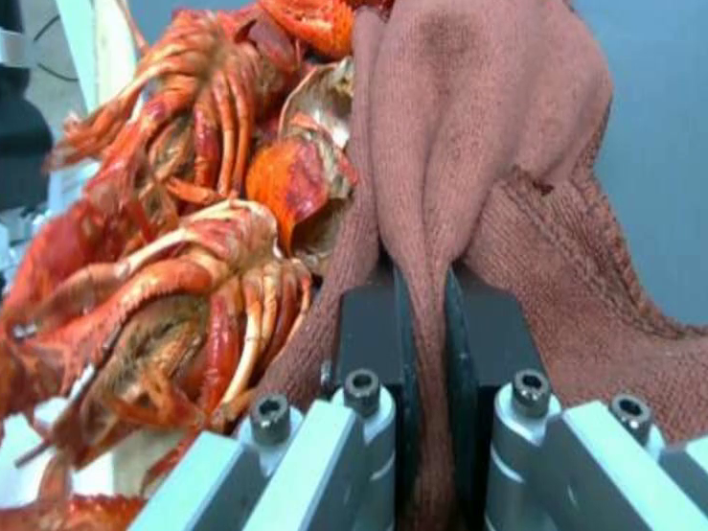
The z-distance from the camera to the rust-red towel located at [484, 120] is 13.6 centimetres.
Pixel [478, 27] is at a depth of 14.7 centimetres.
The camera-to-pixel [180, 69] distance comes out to 16.6 centimetres.
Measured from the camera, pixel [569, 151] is 15.2 centimetres away.
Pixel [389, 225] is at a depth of 12.6 centimetres.
